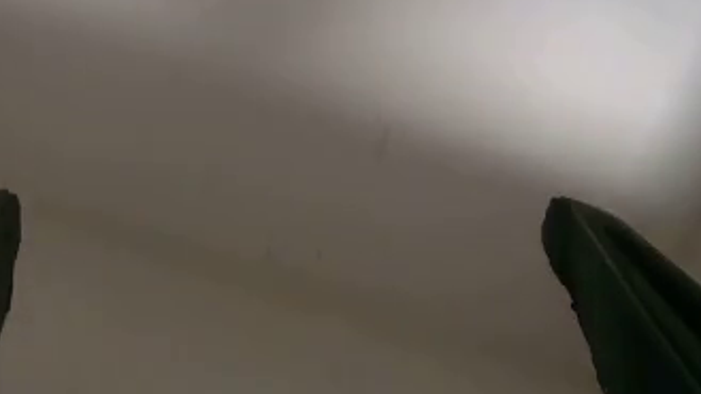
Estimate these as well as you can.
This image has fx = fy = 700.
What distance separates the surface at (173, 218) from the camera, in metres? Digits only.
0.240
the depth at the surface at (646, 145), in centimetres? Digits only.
24.4
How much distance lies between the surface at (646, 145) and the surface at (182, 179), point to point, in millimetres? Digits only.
153
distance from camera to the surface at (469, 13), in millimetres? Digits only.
219
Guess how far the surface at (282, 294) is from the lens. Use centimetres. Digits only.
24.9
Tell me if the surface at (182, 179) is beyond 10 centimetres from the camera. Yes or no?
yes
